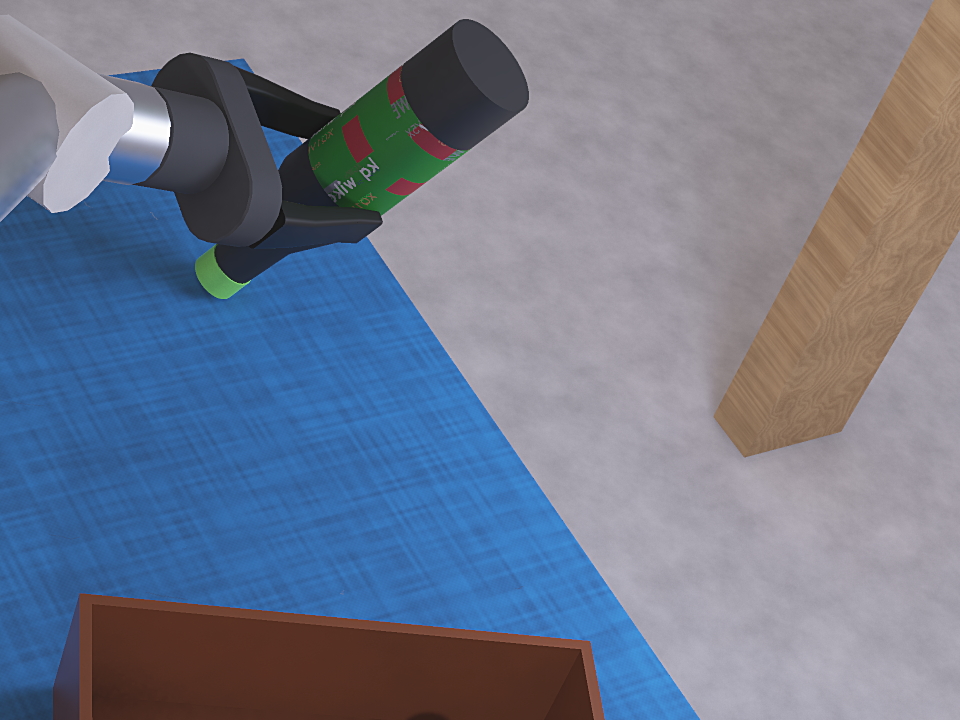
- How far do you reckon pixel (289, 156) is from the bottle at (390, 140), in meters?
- 0.08 metres
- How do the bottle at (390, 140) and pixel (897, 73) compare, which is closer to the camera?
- the bottle at (390, 140)
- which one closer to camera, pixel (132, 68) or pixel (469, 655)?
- pixel (469, 655)
